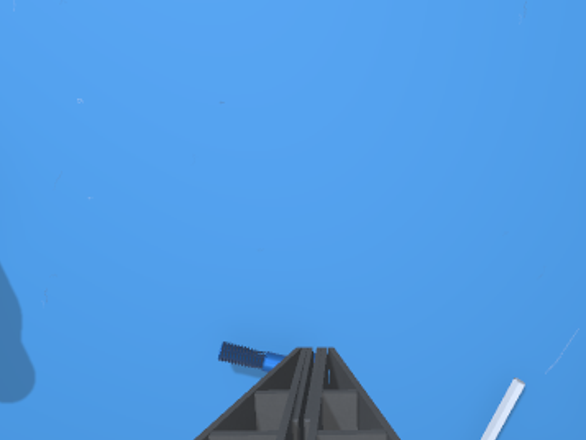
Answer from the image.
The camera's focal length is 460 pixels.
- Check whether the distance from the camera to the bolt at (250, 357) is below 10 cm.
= No
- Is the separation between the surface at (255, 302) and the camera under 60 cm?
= Yes
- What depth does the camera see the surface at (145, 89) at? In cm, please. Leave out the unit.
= 22.4
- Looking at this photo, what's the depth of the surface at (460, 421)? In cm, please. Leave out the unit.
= 22.9
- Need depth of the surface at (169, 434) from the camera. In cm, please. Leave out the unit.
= 24.5
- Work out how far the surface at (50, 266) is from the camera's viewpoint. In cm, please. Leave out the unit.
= 23.9
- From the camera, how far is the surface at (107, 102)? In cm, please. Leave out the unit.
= 22.6
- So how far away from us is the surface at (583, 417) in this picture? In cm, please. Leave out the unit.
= 22.3
